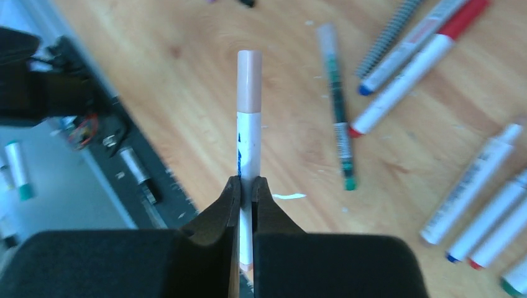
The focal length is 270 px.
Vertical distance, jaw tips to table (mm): 113
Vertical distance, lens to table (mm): 237
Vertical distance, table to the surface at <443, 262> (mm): 0
